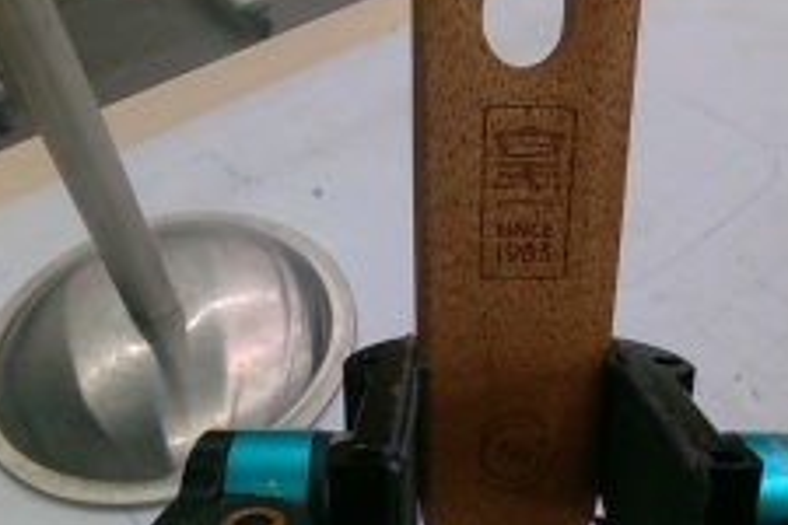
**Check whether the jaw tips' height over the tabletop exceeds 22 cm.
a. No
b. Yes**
a. No

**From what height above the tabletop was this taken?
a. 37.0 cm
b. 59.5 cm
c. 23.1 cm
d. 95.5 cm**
c. 23.1 cm

